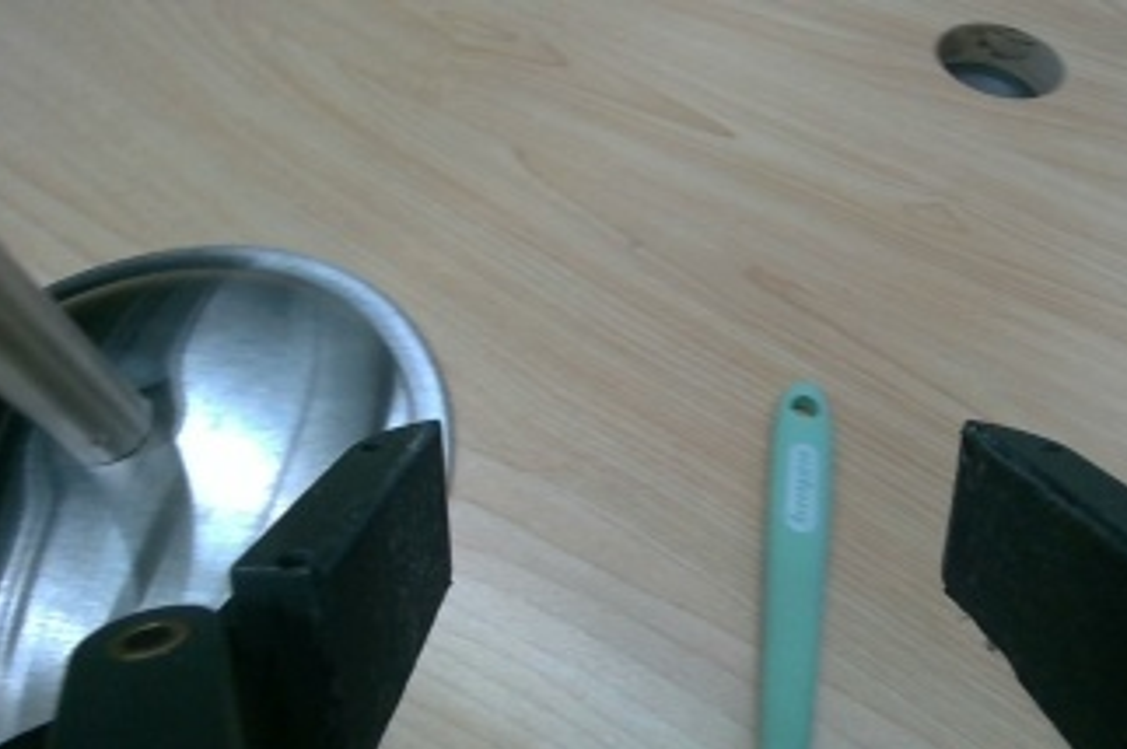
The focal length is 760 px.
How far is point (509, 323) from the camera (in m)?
0.216
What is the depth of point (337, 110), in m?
0.266
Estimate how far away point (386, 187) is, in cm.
24.6
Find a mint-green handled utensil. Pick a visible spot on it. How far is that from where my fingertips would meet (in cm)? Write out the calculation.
Where the fingertips would meet: pixel (696, 463), depth ≈ 11.2 cm
Mint-green handled utensil: pixel (799, 509), depth ≈ 18.2 cm
Ahead = object depth − fingertip depth = 18.2 − 11.2 = 7.0 cm
Right of the fingertips ≈ 3.0 cm
Down from the fingertips ≈ 1.5 cm
Distance = √(ahead² + right² + down²) = √(7.0² + 3.0² + 1.5²) = 7.8 cm
